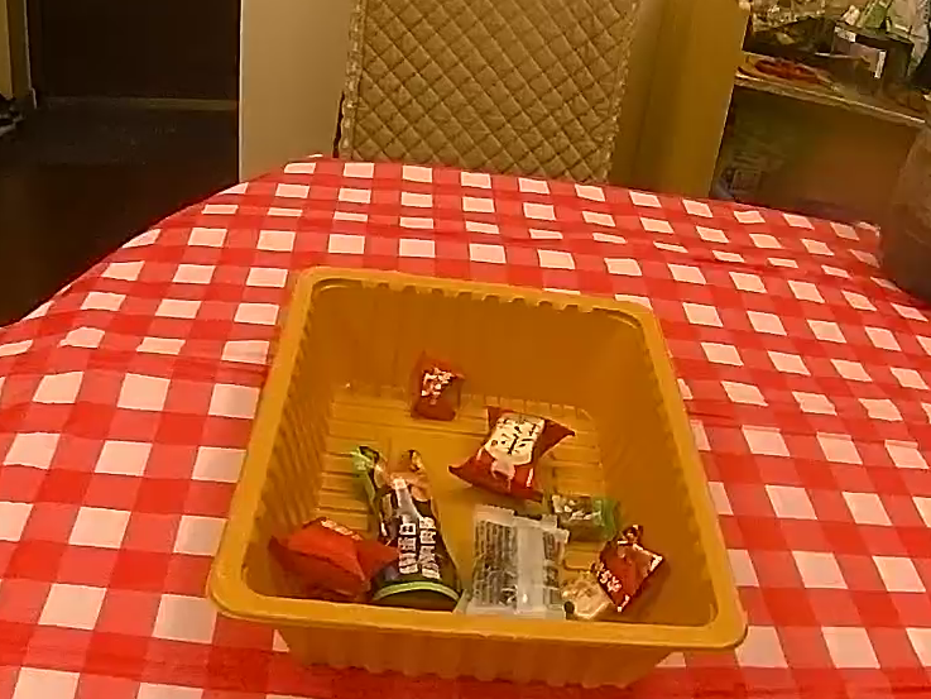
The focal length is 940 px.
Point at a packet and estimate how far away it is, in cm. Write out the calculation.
Location: (518, 441)
Edge pixels: (487, 491), (533, 415)
Size in pixels = sqrt((533 - 487)^2 + (491 - 415)^2) = 89 px
True size: about 4.9 cm
Depth = focal length * true size / size in pixels = 940 * 4.9 / 89 = 51.8 cm
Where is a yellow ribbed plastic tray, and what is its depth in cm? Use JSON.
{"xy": [589, 362], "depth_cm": 57.0}
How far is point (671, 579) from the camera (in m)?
0.424
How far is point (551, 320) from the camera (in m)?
0.561
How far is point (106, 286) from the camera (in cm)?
66.0
